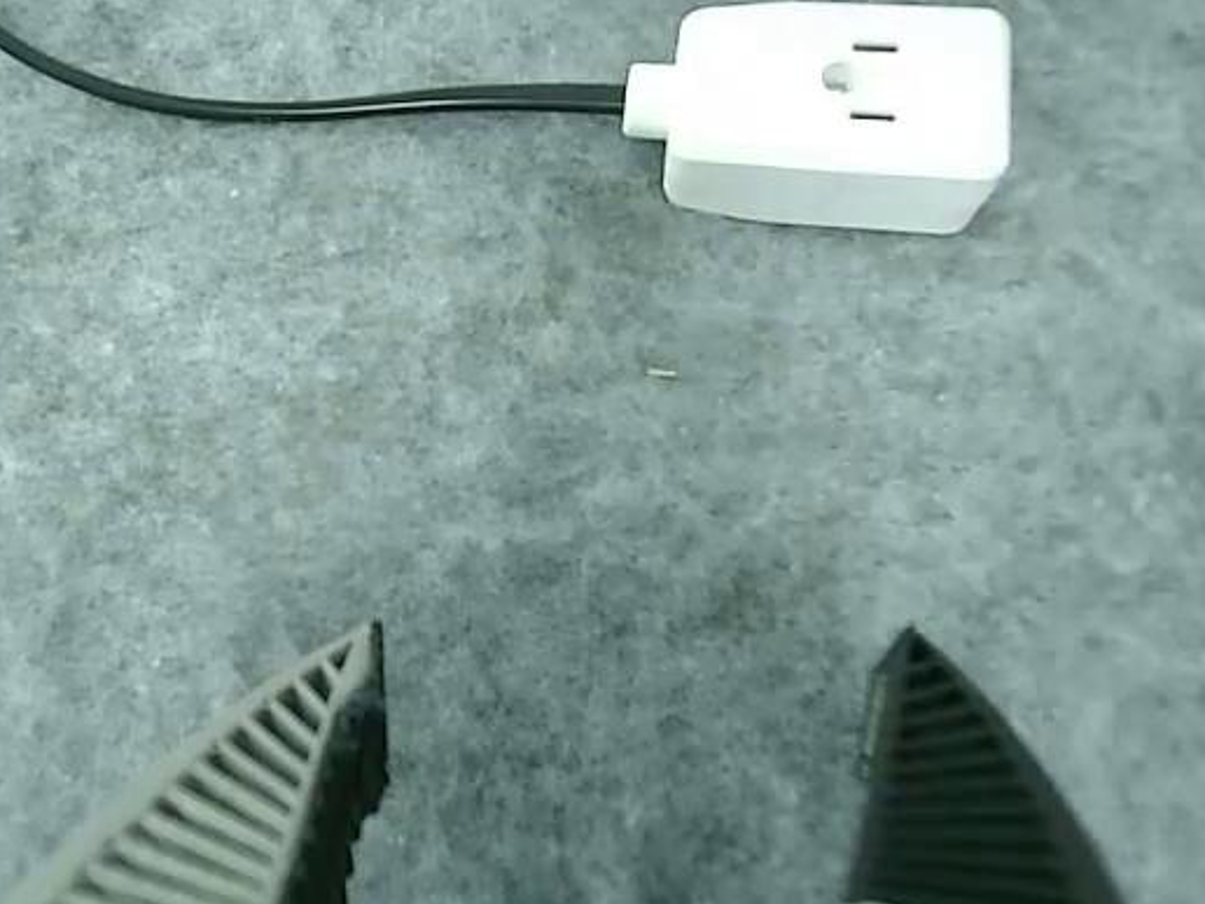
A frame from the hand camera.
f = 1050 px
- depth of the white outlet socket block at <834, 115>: 6 inches
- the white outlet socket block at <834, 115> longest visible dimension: 2 inches
